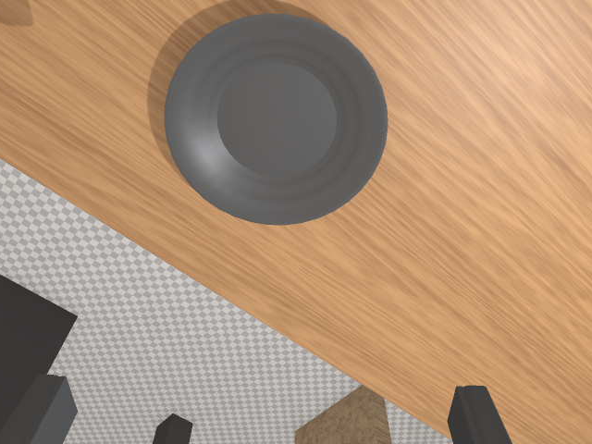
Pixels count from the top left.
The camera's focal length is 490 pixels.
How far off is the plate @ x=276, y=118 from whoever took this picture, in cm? ~33.2cm
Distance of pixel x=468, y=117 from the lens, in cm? ~33.5cm
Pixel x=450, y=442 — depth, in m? ~2.052m
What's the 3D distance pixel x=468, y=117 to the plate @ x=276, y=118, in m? ~0.130m
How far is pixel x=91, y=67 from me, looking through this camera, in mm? ~318mm
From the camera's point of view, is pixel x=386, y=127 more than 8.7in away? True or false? true
